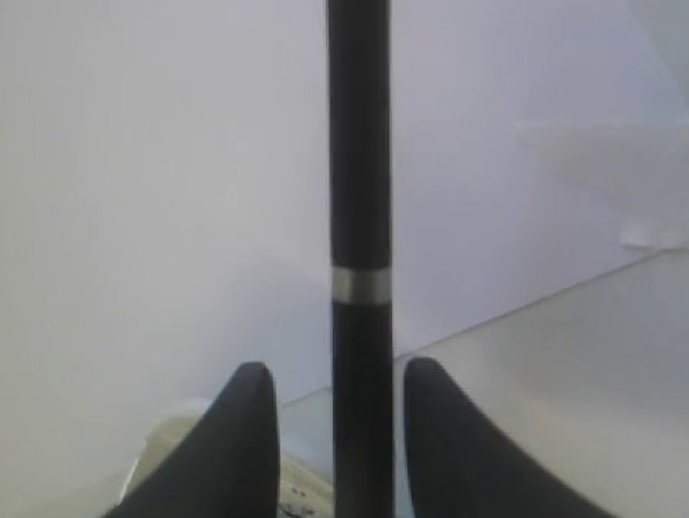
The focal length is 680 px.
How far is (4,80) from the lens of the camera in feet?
0.735

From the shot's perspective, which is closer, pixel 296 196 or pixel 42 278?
pixel 296 196

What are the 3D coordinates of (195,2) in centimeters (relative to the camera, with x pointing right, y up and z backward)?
(-3.6, 6.3, -16.4)

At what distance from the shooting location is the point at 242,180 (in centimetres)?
16.7

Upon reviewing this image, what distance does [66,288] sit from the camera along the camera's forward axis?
0.227 m

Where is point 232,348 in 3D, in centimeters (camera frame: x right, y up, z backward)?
(-3.0, -2.4, -18.3)

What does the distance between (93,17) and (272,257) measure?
0.089 metres

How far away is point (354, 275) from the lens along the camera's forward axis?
3.60 inches

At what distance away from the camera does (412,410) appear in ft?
0.348

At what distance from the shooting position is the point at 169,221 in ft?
0.617

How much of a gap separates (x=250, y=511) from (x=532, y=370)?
62 millimetres

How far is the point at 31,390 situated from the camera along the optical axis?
0.257 meters

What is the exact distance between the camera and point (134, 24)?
179 mm

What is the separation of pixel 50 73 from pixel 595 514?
0.196m

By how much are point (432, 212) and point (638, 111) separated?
1.65 inches

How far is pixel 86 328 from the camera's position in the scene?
0.225 meters

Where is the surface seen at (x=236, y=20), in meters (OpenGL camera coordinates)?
(-0.025, 0.056, -0.157)

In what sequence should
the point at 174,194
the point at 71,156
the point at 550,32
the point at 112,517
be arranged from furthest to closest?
the point at 71,156
the point at 174,194
the point at 550,32
the point at 112,517

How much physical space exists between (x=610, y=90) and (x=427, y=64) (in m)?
0.035

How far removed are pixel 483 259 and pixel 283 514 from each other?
82 mm

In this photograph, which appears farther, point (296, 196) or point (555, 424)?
point (296, 196)

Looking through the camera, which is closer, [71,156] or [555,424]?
[555,424]

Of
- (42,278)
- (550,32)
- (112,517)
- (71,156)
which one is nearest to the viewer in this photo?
(112,517)
